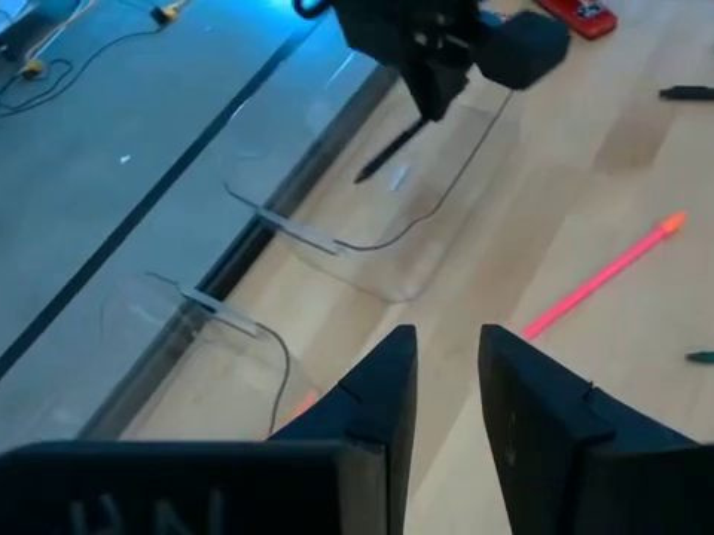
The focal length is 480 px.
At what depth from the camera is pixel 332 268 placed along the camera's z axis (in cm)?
45.3

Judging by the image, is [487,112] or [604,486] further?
[487,112]

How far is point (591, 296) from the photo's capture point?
0.369m

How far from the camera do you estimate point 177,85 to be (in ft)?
7.701

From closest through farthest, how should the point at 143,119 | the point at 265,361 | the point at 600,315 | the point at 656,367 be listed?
the point at 656,367
the point at 600,315
the point at 265,361
the point at 143,119

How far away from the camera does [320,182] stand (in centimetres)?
51.1

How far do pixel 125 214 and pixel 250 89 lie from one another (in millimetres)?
752

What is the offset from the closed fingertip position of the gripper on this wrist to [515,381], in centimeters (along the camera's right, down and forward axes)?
(0.5, -0.2, -3.2)

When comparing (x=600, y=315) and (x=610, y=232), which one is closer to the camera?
(x=600, y=315)

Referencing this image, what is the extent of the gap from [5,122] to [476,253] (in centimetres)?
292.7

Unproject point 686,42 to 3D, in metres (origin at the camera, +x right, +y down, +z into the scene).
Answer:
(0.344, -0.236, 0.471)

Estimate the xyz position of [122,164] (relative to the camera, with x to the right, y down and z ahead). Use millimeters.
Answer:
(-992, -440, 2151)

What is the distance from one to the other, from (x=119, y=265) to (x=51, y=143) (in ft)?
3.104

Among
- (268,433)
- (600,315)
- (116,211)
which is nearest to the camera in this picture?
(600,315)

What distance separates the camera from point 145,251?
6.065ft

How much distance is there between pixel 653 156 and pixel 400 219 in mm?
239

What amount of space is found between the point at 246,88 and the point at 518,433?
2.331 m

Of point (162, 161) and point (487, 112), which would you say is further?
point (162, 161)

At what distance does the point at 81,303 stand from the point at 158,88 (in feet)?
3.722

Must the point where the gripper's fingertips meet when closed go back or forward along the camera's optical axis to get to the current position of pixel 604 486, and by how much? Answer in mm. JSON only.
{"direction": "back", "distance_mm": 59}

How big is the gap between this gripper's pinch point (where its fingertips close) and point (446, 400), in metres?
0.272

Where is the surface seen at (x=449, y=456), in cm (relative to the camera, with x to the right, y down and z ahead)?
(6.8, 13.8, 34.2)

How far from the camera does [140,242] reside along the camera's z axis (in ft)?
6.158

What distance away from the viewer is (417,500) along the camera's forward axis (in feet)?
1.096

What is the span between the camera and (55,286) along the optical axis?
1.882 metres

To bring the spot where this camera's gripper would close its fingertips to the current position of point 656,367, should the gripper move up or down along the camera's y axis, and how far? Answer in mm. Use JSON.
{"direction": "down", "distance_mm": 53}

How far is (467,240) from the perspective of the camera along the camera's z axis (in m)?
0.427
